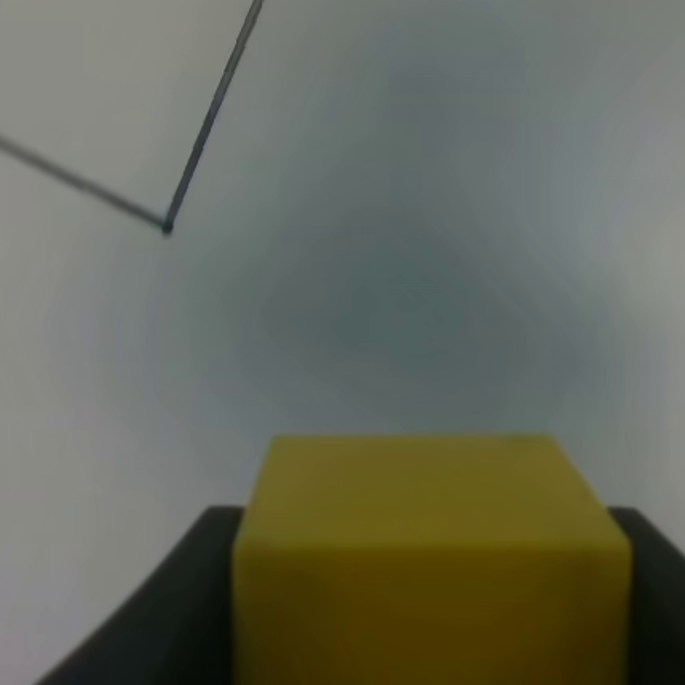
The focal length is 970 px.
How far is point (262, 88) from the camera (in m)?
0.290
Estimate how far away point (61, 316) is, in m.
0.308
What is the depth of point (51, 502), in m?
0.314
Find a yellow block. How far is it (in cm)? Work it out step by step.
Pixel: (366, 585)
Edge pixels: (233, 560), (629, 560)
Apparent size = 629 - 233 = 396 px
Real size ≈ 4.0 cm
Depth = focal length * real size / apparent size = 970 * 4.0 / 396 = 9.8 cm
